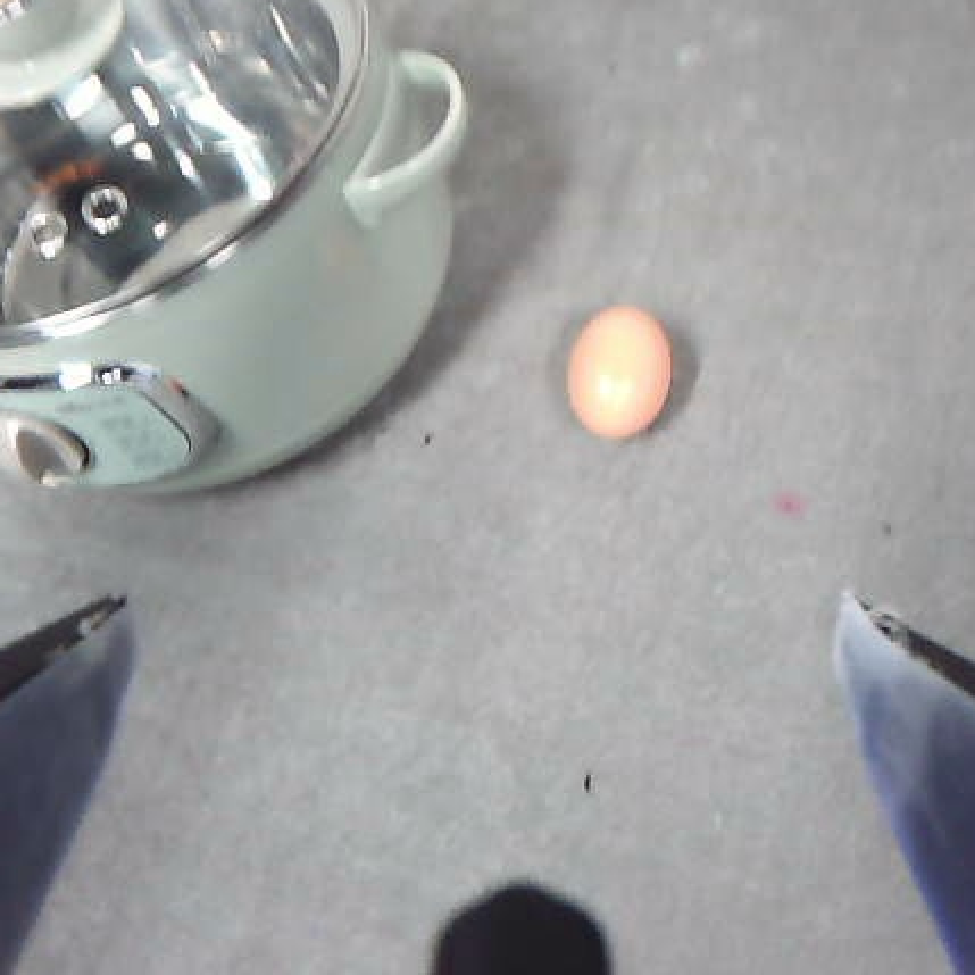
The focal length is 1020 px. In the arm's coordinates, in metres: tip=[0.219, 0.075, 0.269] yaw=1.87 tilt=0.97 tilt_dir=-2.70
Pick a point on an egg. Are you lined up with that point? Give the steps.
Egg: pixel (619, 371)
Going straight down, the gripper lands at: (653, 921)
Offset right in the picture ≈ 0.004 m
Offset up in the picture ≈ 0.193 m
Picture right, in the arm's axes = (cos(yaw), sin(yaw)) = (cos(1.87), sin(1.87)) = (-0.295, 0.956)
Picture up, in the arm's axes = (-sin(yaw), cos(yaw)) = (-0.956, -0.295)
Move = offset right × picture right + offset up × picture up = 0.004 × (-0.295, 0.956) + 0.193 × (-0.956, -0.295) = (-0.186, -0.053) m
Target = tip + move = (0.219, 0.075) + (-0.186, -0.053) = (0.033, 0.022) m
Length of the move = √((-0.186)² + (-0.053)²) = 0.193 m
Lined up (within 0.02 m)? 0.193 ≥ 0.02, so no
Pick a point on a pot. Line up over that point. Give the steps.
Pot: pixel (130, 201)
Going straight down, the gripper lands at: (653, 921)
Offset right in the picture ≈ -0.219 m
Offset up in the picture ≈ 0.306 m
Picture right, in the arm's axes = (cos(yaw), sin(yaw)) = (cos(1.87), sin(1.87)) = (-0.295, 0.956)
Picture up, in the arm's axes = (-sin(yaw), cos(yaw)) = (-0.956, -0.295)
Move = offset right × picture right + offset up × picture up = -0.219 × (-0.295, 0.956) + 0.306 × (-0.956, -0.295) = (-0.228, -0.300) m
Target = tip + move = (0.219, 0.075) + (-0.228, -0.300) = (-0.009, -0.225) m
Length of the move = √((-0.228)² + (-0.300)²) = 0.377 m
Lined up already (within 0.02 m)? 0.377 ≥ 0.02, so no
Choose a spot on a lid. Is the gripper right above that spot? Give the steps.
Lid: pixel (14, 189)
Going straight down, the gripper lands at: (653, 921)
Offset right in the picture ≈ -0.252 m
Offset up in the picture ≈ 0.286 m
Picture right, in the arm's axes = (cos(yaw), sin(yaw)) = (cos(1.87), sin(1.87)) = (-0.295, 0.956)
Picture up, in the arm's axes = (-sin(yaw), cos(yaw)) = (-0.956, -0.295)
Move = offset right × picture right + offset up × picture up = -0.252 × (-0.295, 0.956) + 0.286 × (-0.956, -0.295) = (-0.199, -0.325) m
Target = tip + move = (0.219, 0.075) + (-0.199, -0.325) = (0.020, -0.250) m
Length of the move = √((-0.199)² + (-0.325)²) = 0.381 m
Lined up (within 0.02 m)? 0.381 ≥ 0.02, so no
